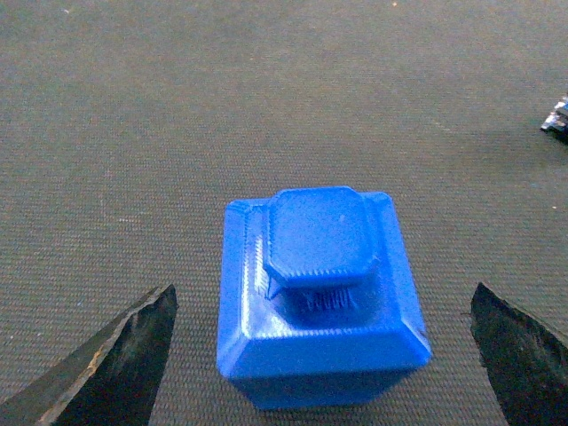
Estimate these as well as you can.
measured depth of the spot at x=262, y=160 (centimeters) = 20.7
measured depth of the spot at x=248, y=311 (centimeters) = 8.0
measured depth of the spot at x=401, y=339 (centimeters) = 7.8
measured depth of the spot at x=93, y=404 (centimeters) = 6.6
